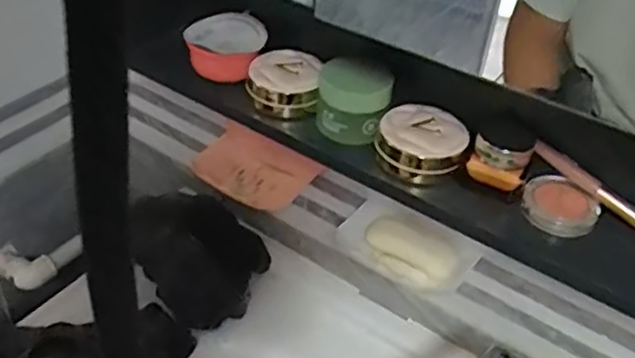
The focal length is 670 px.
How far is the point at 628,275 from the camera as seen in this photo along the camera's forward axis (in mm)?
513

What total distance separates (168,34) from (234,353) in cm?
37.5

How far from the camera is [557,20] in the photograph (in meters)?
0.89

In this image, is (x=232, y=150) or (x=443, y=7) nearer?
(x=232, y=150)

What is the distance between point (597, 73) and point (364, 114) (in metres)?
0.46

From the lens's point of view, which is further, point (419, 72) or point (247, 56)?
point (247, 56)

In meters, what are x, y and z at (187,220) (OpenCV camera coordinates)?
(-0.157, 0.051, 0.803)

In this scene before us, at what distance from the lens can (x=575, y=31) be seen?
0.89 meters

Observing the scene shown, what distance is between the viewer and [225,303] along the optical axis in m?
0.78

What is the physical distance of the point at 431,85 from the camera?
0.56 m

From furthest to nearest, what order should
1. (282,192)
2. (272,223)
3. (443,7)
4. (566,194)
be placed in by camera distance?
1. (443,7)
2. (272,223)
3. (282,192)
4. (566,194)

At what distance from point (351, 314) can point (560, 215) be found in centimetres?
34.3

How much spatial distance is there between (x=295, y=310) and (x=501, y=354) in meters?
0.30

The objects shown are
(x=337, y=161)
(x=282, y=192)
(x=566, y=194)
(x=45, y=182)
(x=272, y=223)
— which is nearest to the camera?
(x=566, y=194)

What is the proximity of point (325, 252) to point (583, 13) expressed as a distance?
460mm

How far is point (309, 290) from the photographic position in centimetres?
82.4

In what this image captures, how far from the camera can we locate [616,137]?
0.50 metres

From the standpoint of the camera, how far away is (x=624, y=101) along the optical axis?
2.832 ft

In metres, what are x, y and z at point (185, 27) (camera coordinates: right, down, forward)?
(-0.131, -0.150, 0.655)

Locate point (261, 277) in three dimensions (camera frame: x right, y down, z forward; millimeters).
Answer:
(-70, 122, 826)

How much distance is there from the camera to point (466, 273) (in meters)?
0.63

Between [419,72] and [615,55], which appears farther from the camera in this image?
[615,55]

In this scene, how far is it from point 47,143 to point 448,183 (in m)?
0.64
